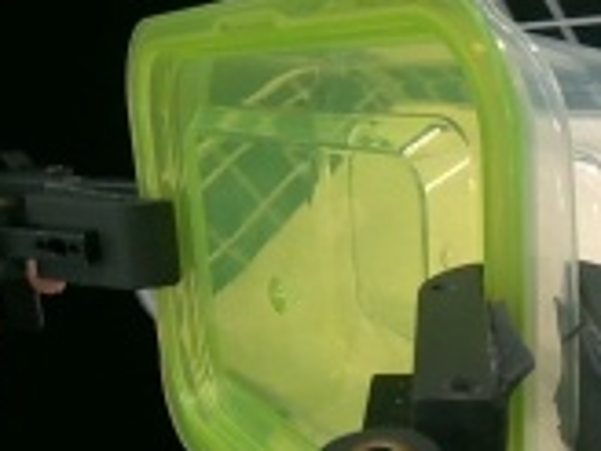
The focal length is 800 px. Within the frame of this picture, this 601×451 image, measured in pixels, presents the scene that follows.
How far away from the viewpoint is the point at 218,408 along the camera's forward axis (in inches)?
9.56

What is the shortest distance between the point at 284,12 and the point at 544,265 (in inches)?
3.89

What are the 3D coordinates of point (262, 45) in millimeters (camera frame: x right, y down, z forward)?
(-8, -40, 189)

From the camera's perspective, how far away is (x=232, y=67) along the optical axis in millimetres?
203

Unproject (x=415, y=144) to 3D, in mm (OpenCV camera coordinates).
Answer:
(24, -17, 167)

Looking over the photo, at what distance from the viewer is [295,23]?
0.170 meters

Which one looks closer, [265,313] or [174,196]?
[265,313]

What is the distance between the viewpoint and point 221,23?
19.4 cm

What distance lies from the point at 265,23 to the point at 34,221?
0.103m

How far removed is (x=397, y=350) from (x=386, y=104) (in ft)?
0.200

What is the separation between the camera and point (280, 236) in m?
0.208

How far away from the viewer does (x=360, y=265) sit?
0.189 metres

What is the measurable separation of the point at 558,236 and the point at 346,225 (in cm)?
10.0

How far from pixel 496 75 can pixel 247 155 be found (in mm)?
123

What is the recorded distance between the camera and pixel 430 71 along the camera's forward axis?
6.17 inches

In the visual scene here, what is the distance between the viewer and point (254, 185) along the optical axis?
210mm

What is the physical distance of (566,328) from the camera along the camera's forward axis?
0.298ft

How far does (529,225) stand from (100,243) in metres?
0.174

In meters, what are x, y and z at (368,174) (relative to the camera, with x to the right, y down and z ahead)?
(0.016, -0.011, 0.179)
